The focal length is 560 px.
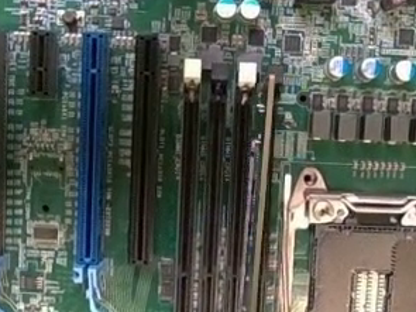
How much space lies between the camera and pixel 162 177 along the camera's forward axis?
226mm

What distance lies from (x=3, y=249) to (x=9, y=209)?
0.054 ft

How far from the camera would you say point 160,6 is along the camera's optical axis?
225 millimetres

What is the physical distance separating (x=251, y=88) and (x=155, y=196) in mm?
58

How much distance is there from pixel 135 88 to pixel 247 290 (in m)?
0.09

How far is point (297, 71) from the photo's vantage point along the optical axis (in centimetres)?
22.8

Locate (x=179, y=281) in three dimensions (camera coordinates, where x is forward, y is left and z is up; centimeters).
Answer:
(22.5, 1.2, -5.2)

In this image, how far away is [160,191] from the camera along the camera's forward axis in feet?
0.74

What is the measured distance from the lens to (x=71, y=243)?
225 millimetres

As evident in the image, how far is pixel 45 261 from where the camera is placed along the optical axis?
22.5 cm

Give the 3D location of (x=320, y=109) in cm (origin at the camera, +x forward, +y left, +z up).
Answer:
(22.7, -4.6, 1.9)

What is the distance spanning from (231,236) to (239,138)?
3.9 centimetres

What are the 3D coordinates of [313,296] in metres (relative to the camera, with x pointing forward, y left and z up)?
(0.227, -0.044, -0.058)

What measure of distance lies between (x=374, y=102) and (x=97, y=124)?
111mm

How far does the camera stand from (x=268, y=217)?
22.3 cm

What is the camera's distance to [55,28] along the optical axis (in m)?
0.22

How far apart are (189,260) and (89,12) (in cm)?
10.8

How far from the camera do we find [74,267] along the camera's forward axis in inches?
8.35
